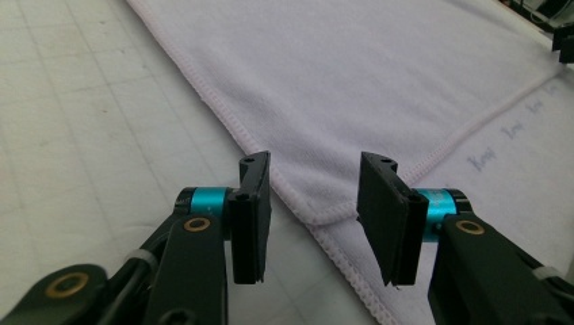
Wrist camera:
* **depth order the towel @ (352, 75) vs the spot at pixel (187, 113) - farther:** The towel @ (352, 75).
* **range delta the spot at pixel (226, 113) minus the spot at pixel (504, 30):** -7.5 inches.
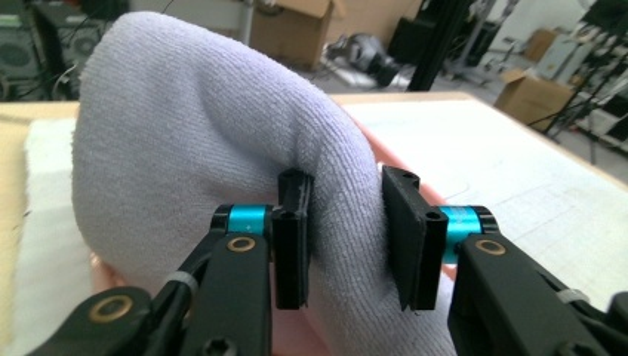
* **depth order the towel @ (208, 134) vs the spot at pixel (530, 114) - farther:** The spot at pixel (530, 114).
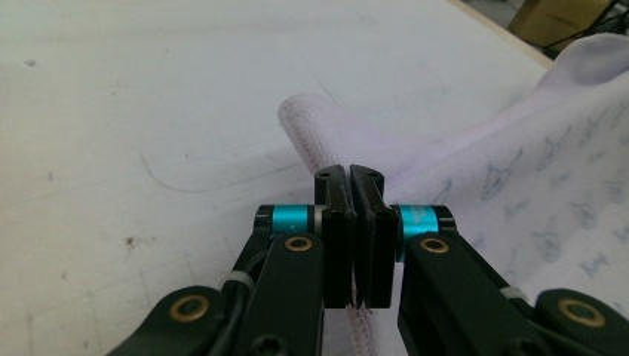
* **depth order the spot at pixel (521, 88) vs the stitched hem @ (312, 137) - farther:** The spot at pixel (521, 88).
